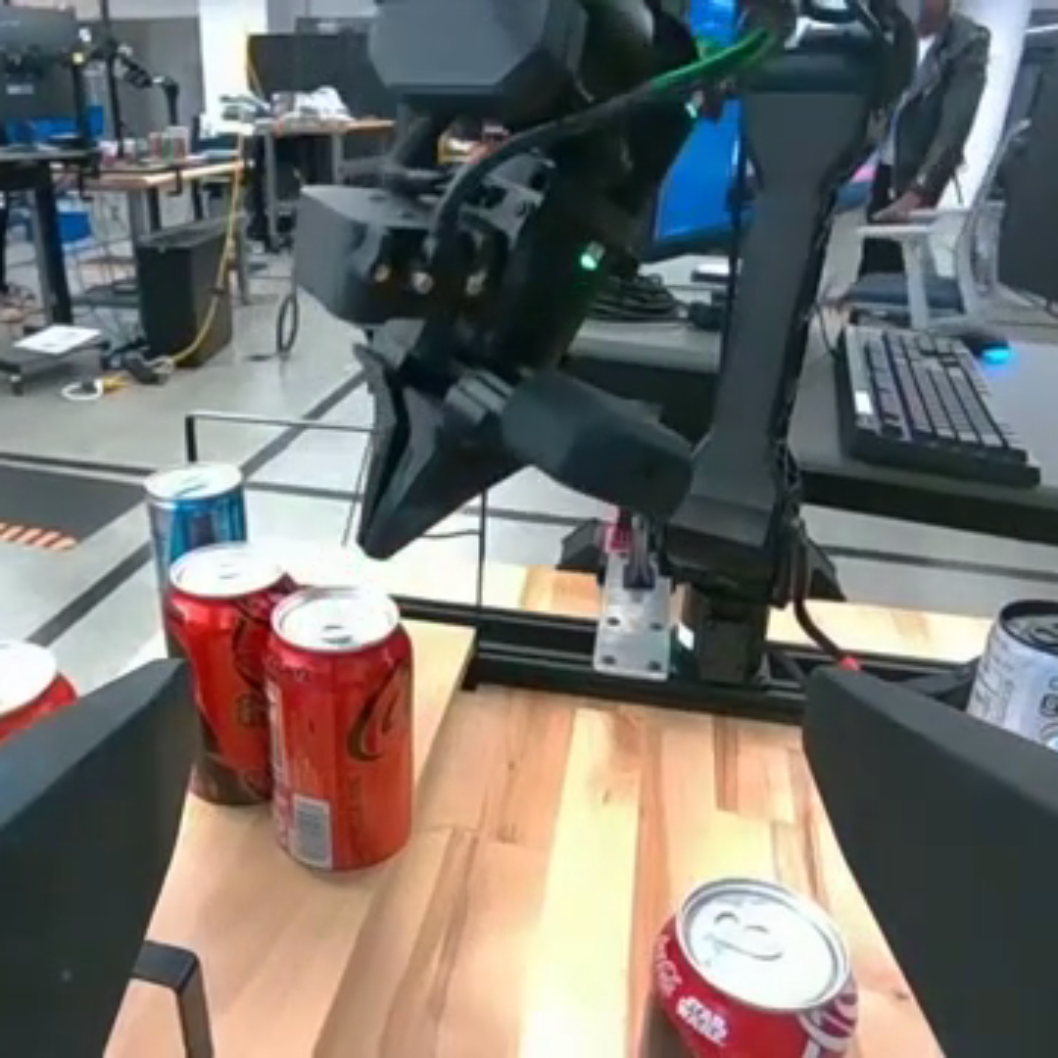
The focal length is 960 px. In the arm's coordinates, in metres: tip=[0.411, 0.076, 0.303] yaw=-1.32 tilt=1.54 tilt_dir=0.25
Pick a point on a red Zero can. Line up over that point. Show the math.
Red Zero can: at (756, 994)
Going straight down, the gripper lands: below the image
Gap right in the image ~ 0.096 m
Gap up in the image ~ 0.124 m
Image right, in the arm's axes = (cos(yaw), sin(yaw)) = (cos(-1.32), sin(-1.32)) = (0.248, -0.969)
Image up, in the arm's axes = (-sin(yaw), cos(yaw)) = (0.969, 0.248)
Move = gap right * image right + gap up * image up = 0.096 * (0.248, -0.969) + 0.124 * (0.969, 0.248) = (0.144, -0.062) m
New position = tip + move = (0.411, 0.076) + (0.144, -0.062) = (0.555, 0.014) m
Distance to move = sqrt(0.144**2 + (-0.062)**2) = 0.157 m
Already lined up (within 0.02 m)? 0.157 >= 0.02, so no
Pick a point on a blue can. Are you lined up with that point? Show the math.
Blue can: at (195, 495)
Going straight down, the gripper lands: below the image
Gap right in the image ~ -0.128 m
Gap up in the image ~ 0.380 m
Image right, in the arm's axes = (cos(yaw), sin(yaw)) = (cos(-1.32), sin(-1.32)) = (0.248, -0.969)
Image up, in the arm's axes = (-sin(yaw), cos(yaw)) = (0.969, 0.248)
Move = gap right * image right + gap up * image up = -0.128 * (0.248, -0.969) + 0.380 * (0.969, 0.248) = (0.336, 0.218) m
New position = tip + move = (0.411, 0.076) + (0.336, 0.218) = (0.747, 0.294) m
Distance to move = sqrt(0.336**2 + 0.218**2) = 0.401 m
Lined up (within 0.02 m)? 0.401 >= 0.02, so no
